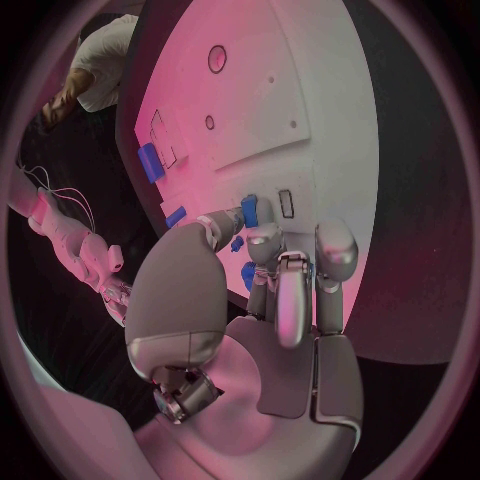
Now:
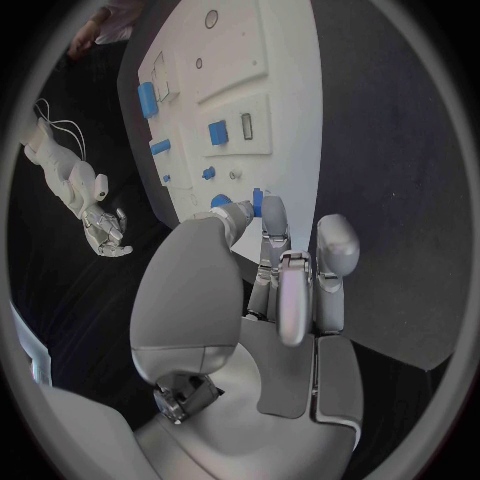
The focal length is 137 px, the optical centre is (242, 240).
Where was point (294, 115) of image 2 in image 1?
[344, 189]
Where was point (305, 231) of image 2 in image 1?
[350, 293]
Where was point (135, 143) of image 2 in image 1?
[144, 203]
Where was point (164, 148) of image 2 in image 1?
[180, 217]
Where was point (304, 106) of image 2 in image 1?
[355, 178]
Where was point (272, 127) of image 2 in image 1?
[317, 202]
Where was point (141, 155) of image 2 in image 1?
[153, 215]
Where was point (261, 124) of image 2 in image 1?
[305, 202]
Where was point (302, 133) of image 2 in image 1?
[352, 208]
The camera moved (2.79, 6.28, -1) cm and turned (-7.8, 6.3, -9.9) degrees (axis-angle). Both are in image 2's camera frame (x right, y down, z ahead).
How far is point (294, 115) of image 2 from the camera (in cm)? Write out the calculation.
Match in image 1: (344, 189)
Lens distortion: too large to triangulate
Depth ~ 10.3 cm
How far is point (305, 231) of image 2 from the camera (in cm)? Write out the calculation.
Match in image 1: (350, 293)
Lens distortion: too large to triangulate
Depth ~ 16.2 cm
